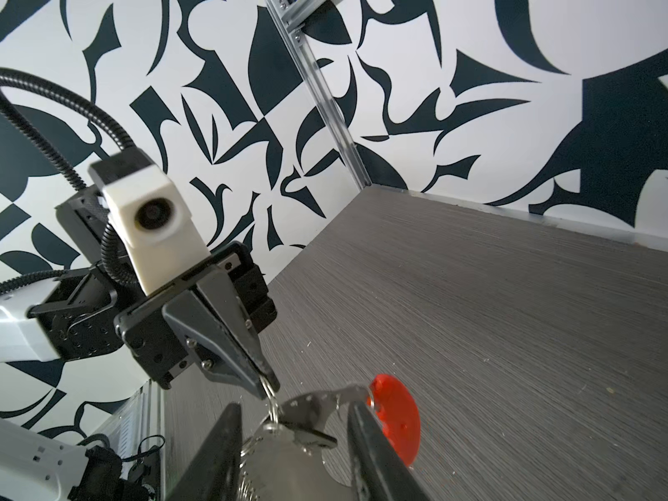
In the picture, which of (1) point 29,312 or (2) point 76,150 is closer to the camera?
(1) point 29,312

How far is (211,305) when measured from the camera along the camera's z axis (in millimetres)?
166

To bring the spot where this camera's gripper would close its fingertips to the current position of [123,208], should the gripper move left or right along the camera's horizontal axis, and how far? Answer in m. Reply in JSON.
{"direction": "left", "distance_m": 0.089}

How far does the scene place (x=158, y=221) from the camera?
144mm

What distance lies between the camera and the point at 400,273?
524 millimetres

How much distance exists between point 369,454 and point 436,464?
319 mm

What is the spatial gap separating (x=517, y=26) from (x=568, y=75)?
78mm

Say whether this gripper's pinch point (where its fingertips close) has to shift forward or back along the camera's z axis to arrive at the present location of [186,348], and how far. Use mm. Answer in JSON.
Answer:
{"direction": "forward", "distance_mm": 82}

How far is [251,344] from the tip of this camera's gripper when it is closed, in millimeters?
69

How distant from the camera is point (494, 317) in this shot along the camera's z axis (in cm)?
39.9

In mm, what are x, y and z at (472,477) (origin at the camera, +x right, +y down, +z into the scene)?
(136, 214, 300)

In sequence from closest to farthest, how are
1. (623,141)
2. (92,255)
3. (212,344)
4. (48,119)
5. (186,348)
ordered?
(212,344) < (186,348) < (92,255) < (623,141) < (48,119)

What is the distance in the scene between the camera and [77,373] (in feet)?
1.919

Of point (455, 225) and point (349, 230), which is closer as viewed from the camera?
point (455, 225)

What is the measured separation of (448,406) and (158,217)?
14.31 inches

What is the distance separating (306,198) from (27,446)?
675mm

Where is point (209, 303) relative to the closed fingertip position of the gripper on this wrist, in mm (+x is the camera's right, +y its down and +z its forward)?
(-65, -20, 75)

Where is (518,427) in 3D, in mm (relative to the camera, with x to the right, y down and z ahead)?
(185, 170, 313)

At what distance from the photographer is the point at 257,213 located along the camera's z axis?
0.713 m

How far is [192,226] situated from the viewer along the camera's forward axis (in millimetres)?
168

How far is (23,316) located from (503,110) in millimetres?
614

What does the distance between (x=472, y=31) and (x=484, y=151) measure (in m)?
0.171

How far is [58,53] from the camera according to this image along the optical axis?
43.1 cm

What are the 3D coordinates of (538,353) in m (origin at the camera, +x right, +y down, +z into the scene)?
(0.227, 0.110, 0.351)

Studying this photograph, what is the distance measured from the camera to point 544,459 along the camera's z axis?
29.1 centimetres

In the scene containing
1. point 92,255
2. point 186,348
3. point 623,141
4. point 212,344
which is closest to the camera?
point 212,344

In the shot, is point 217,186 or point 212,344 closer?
point 212,344
